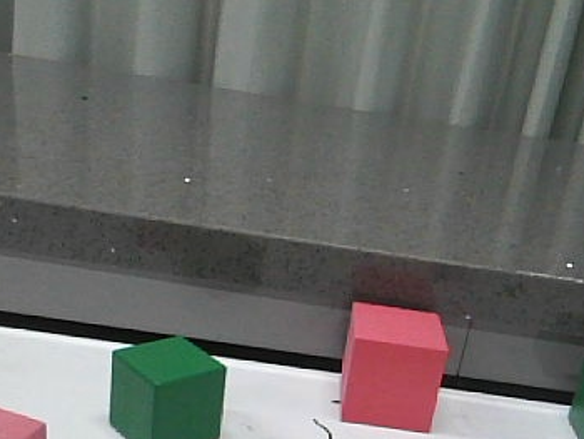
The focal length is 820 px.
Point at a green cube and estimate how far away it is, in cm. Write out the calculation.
Pixel: (169, 384)
Opposite edges: (110, 398), (222, 398)
Apparent span = 222 − 110 = 112 px
Physical span ≈ 6.4 cm
Depth = focal length × physical span / apparent span = 820 × 6.4 / 112 = 46.9 cm
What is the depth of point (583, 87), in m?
1.15
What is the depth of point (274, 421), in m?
0.52
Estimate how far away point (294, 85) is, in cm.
116.5
